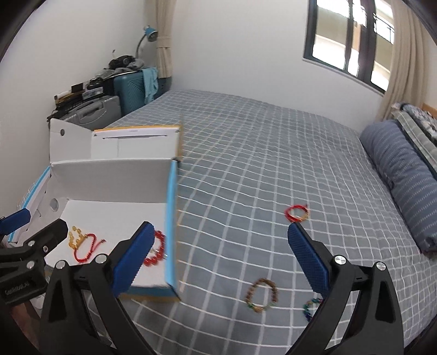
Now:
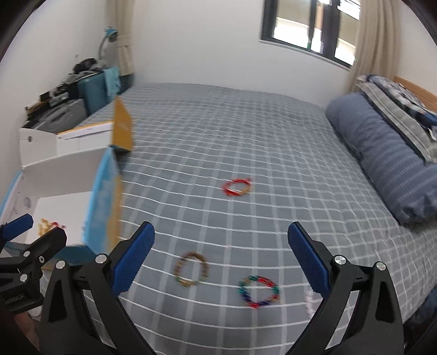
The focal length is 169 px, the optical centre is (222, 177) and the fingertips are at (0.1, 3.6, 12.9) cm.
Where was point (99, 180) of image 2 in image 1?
[171, 198]
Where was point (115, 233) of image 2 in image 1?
[176, 256]
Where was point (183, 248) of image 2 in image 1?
[254, 274]
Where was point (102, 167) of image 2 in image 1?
[171, 183]
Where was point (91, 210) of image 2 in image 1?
[170, 234]
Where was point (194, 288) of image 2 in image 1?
[264, 313]
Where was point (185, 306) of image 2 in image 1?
[258, 331]
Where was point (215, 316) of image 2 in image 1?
[283, 337]
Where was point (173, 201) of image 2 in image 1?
[238, 225]
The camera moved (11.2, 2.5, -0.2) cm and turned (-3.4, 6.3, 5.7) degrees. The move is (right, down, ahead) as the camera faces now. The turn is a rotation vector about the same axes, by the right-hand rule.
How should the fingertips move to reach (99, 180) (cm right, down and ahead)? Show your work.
Match in image 1: (171, 198)
Lens distortion: too large to triangulate
Depth ≈ 22.3 cm
Right of the camera ≈ -20.5 cm
Down from the camera ≈ 0.5 cm
From the fingertips = (right, down, depth) - fingertips = (-20.5, 0.5, 22.3) - (0.1, 3.6, 12.9) = (-20.6, -3.1, 9.4) cm
Would the fingertips close on that exact spot? no
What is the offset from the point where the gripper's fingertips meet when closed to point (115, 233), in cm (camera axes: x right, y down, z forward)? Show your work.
Match in image 1: (176, 256)
Lens distortion: too large to triangulate
Depth ≈ 25.9 cm
Right of the camera ≈ -20.4 cm
Down from the camera ≈ 10.6 cm
From the fingertips = (right, down, depth) - fingertips = (-20.4, 10.6, 25.9) - (0.1, 3.6, 12.9) = (-20.5, 7.0, 13.0) cm
Would the fingertips close on that exact spot? no
